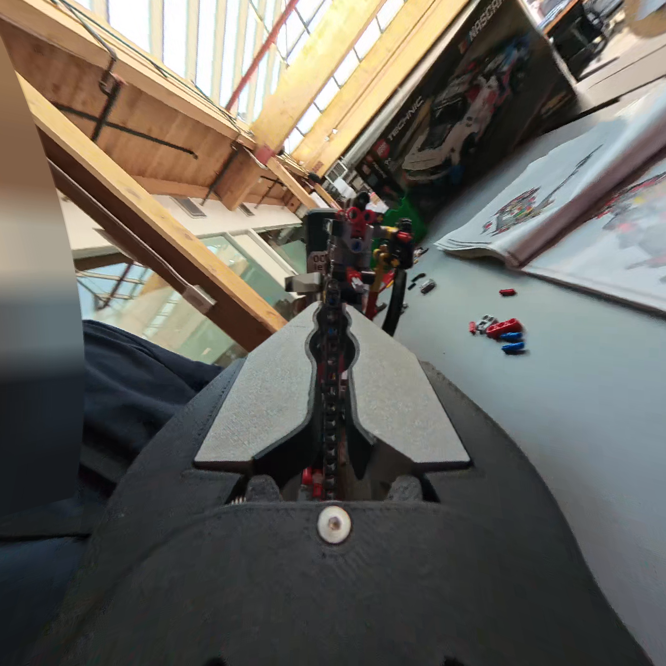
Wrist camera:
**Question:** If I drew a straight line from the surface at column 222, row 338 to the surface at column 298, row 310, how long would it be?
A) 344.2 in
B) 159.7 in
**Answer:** B

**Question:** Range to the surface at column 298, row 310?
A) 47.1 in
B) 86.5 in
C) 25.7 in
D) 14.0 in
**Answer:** D

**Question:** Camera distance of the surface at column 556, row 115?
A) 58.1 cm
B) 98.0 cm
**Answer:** A

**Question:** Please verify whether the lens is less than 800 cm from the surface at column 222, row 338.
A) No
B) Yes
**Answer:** B

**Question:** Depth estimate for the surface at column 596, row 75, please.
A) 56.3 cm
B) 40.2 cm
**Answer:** A

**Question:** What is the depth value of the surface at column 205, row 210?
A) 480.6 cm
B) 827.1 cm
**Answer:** A

